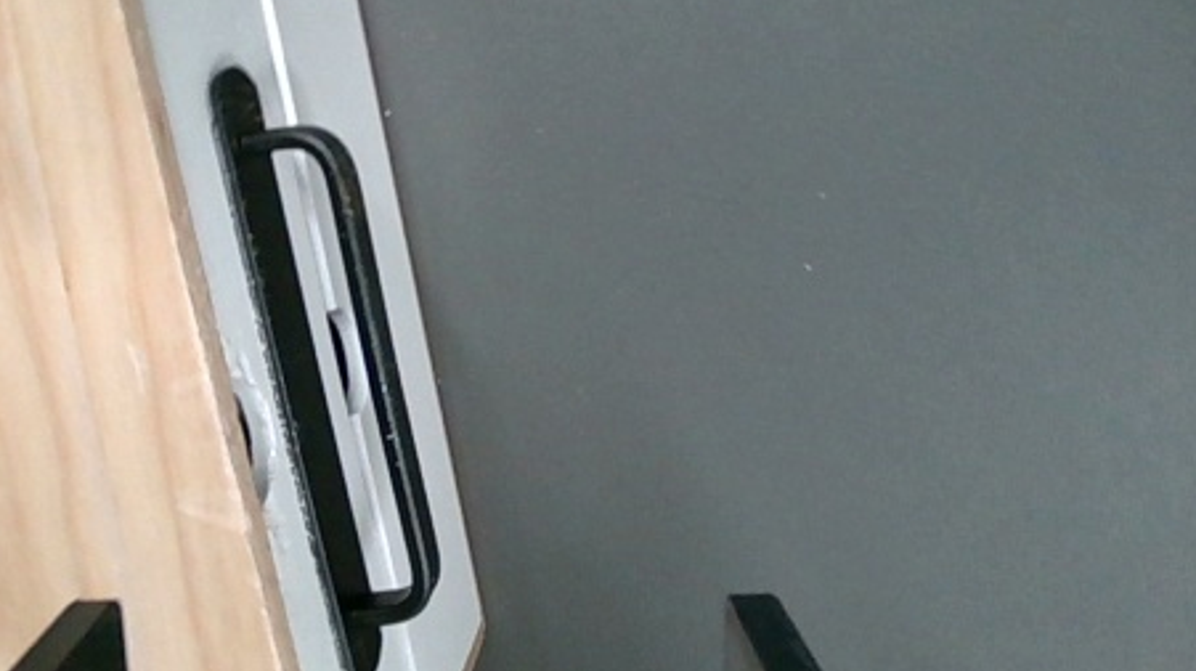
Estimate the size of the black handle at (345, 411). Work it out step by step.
Real size ≈ 16.2 cm
Opposite edges: (283, 128), (392, 620)
Apparent size = sqrt((392 - 283)^2 + (620 - 128)^2) = 504 px
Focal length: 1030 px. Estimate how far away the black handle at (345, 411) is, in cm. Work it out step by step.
Distance = focal length * real size / apparent size = 1030 * 16.2 / 504 = 33.1 cm
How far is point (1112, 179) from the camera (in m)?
0.421
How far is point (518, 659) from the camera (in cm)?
51.6
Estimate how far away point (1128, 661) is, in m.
0.460
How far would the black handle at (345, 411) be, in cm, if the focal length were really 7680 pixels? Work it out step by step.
Distance = focal length * real size / apparent size = 7680 * 16.2 / 504 = 246.9 cm
